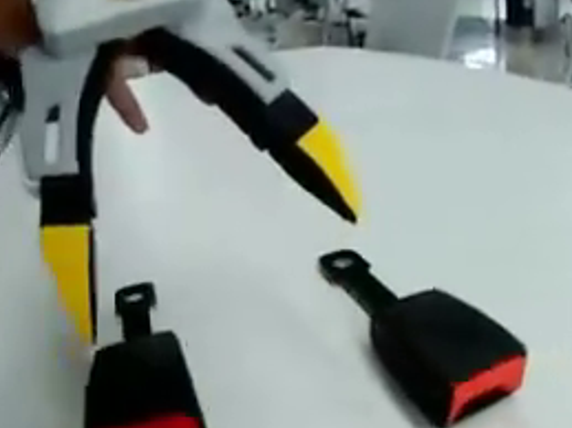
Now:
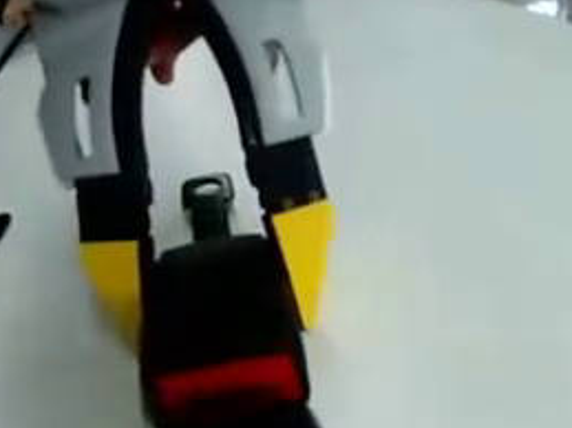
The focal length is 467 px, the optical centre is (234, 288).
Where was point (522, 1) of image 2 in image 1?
[459, 53]
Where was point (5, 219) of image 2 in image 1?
[146, 287]
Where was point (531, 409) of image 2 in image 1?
out of view
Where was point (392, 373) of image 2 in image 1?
[541, 363]
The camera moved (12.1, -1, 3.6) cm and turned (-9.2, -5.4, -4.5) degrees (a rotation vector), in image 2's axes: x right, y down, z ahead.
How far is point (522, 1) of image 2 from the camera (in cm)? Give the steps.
Same point in image 1: (459, 53)
Lens distortion: too large to triangulate
Estimated depth ≈ 376.6 cm
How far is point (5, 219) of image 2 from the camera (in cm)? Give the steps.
Same point in image 1: (146, 287)
Lens distortion: too large to triangulate
Estimated depth ≈ 27.6 cm
